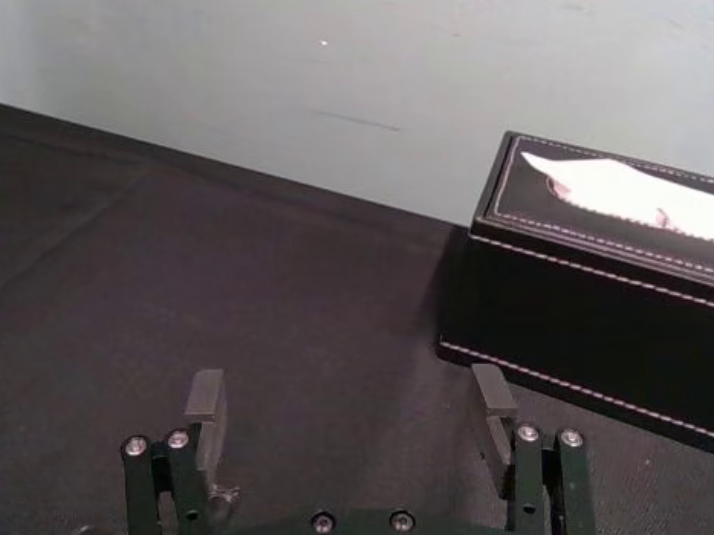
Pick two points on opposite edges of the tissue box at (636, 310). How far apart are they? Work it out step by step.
Physical size ≈ 14.3 cm
Edge pixels: (601, 412), (684, 172)
Apparent size = √((684 − 601)² + (412 − 172)²) = 254 px
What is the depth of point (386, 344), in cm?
35.1
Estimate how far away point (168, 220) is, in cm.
44.3
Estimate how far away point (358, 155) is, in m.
0.778
